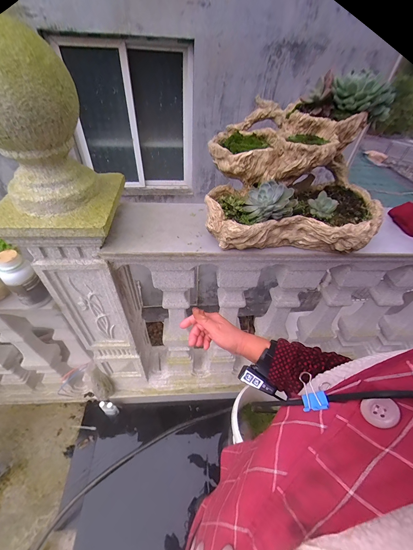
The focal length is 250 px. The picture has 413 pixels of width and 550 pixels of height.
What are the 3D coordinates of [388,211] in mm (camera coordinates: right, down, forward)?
(624, -218, 844)

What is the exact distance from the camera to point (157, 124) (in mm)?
2209

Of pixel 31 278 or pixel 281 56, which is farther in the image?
pixel 281 56

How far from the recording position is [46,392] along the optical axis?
4.374 ft

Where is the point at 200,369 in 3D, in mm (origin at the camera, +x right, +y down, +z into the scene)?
(-31, 477, 1241)

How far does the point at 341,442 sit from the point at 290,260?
1.733ft

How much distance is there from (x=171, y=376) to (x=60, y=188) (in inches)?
39.97

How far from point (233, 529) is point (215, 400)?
3.909ft

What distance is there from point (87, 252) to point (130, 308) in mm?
380

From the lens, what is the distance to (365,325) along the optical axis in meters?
1.10

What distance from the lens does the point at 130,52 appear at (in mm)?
1757

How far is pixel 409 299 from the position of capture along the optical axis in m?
1.02

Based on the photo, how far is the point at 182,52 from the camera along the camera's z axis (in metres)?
1.78

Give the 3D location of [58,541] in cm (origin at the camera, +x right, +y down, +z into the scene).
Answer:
(-60.8, 109.5, 100.7)

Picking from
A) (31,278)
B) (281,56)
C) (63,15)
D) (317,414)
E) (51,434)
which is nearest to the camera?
(317,414)

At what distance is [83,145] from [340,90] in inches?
88.37

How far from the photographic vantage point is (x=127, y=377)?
1167 millimetres

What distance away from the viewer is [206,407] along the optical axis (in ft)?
4.28

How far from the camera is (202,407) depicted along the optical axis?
4.282 feet

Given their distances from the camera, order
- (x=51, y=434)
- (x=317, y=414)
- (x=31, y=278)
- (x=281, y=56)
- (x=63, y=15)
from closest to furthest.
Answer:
(x=317, y=414) → (x=31, y=278) → (x=51, y=434) → (x=63, y=15) → (x=281, y=56)

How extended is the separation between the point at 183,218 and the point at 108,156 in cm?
200.6

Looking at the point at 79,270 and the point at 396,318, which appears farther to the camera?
the point at 396,318
